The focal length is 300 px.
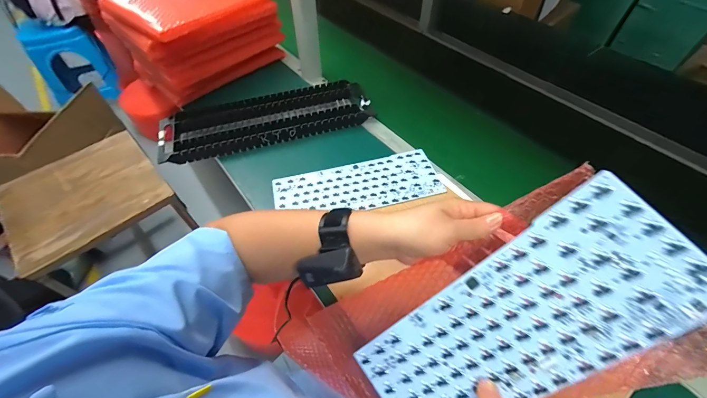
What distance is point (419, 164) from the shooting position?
60.3 centimetres

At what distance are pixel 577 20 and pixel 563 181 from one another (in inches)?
94.23

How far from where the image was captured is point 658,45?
1834mm

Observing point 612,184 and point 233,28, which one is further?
point 233,28

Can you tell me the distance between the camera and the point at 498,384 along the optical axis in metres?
0.286

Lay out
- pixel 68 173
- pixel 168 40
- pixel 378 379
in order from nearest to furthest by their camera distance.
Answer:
pixel 378 379
pixel 168 40
pixel 68 173

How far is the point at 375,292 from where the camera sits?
14.75 inches

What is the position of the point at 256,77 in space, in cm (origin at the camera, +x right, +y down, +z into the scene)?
(-27.0, -33.8, 84.7)

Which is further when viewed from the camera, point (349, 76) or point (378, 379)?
point (349, 76)

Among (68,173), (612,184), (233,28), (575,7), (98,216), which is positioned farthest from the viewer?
(575,7)

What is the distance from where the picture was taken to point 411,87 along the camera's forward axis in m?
0.769

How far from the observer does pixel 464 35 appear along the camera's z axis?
0.981 metres

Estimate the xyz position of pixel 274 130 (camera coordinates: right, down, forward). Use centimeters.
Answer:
(-16.6, -14.4, 63.6)

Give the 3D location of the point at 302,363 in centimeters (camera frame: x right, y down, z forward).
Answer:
(-9.6, 31.1, 57.5)

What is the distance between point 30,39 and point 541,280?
2.428m

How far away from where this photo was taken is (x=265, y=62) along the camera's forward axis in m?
0.831

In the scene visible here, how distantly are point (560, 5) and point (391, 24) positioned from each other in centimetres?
129.2

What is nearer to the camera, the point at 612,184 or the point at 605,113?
the point at 612,184

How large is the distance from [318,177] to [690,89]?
4.418 feet

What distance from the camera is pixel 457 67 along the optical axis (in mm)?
781

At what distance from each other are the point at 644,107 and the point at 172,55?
60.60 inches

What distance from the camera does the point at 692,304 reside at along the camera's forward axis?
0.224 m

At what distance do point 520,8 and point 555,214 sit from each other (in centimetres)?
139.8
